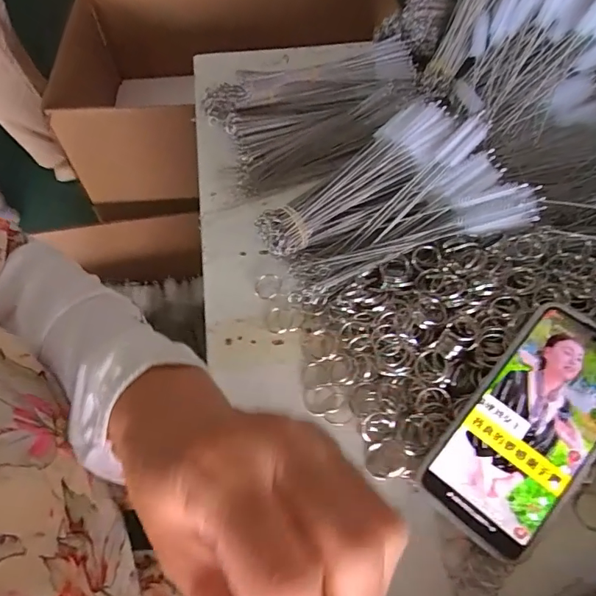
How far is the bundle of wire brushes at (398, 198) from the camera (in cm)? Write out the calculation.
Endpoints: (261, 234), (490, 157)
Physical size ~ 21.4 cm
Size in the image = sqrt((490 - 261)**2 + (234 - 157)**2) = 242 px
Focal length ~ 460 px
Distance = focal length * physical size / size in the image = 460 * 21.4 / 242 = 40.7 cm
